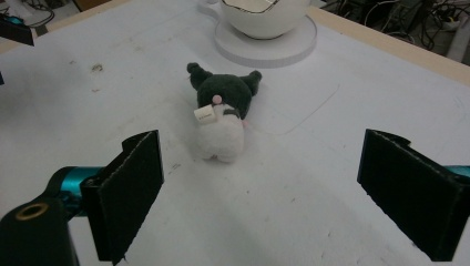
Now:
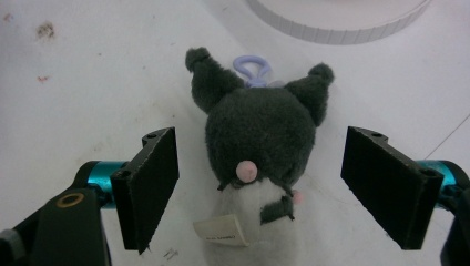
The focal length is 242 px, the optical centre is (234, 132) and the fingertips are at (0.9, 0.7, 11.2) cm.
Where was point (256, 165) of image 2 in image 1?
[221, 98]
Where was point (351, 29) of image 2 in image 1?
[272, 59]
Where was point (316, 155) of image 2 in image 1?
[257, 115]
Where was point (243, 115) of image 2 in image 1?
[215, 80]
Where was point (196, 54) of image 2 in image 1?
[192, 64]
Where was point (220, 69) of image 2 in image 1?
[204, 70]
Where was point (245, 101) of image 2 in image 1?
[216, 76]
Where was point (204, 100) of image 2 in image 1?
[196, 82]
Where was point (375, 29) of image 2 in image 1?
[283, 59]
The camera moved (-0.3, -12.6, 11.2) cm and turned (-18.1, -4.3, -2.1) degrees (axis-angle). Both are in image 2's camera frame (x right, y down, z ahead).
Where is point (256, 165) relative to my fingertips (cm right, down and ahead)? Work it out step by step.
Same point in image 1: (221, 98)
Lens distortion: small
With the camera's turn undone = (221, 98) rotated by (18.1, 4.3, 2.1) degrees = (242, 13)
Parallax in y = 13 − 165 = -152 px
Pixels from centre = 13 − 132 = -119 px
Depth = (focal length × move down − pixels from centre × move ahead) / parallax = (242 × (-12.6) − (-119) × 11.2) / (-152) = (-3049.2 − (-1332.8)) / (-152) = -1716.4 / (-152) = 11.3 cm
Right of the camera = (x − centre x) × depth / focal length = (256 − 234) × 11.3 / 242 = 1.0 cm
Down from the camera = (y − centre y) × depth / focal length = (165 − 132) × 11.3 / 242 = 1.5 cm
Offset = (right, down, depth) − fingertips = (1.0, 1.5, 11.3) − (0.9, 0.7, 11.2) = (0.1, 0.8, 0.1) cm
Is that point where the fingertips would close? yes
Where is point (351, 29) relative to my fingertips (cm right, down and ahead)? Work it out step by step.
Same point in image 1: (272, 59)
Lens distortion: small
With the camera's turn undone = (272, 59) rotated by (18.1, 4.3, 2.1) degrees = (304, -37)
Parallax in y = -37 − 29 = -66 px
Pixels from centre = -37 − 132 = -169 px
Depth = (focal length × move down − pixels from centre × move ahead) / parallax = (242 × (-12.6) − (-169) × 11.2) / (-66) = (-3049.2 − (-1892.8)) / (-66) = -1156.4 / (-66) = 17.5 cm
Right of the camera = (x − centre x) × depth / focal length = (351 − 234) × 17.5 / 242 = 8.5 cm
Down from the camera = (y − centre y) × depth / focal length = (29 − 132) × 17.5 / 242 = -7.4 cm
Offset = (right, down, depth) − fingertips = (8.5, -7.4, 17.5) − (0.9, 0.7, 11.2) = (7.6, -8.1, 6.3) cm
Is that point where the fingertips would close? no
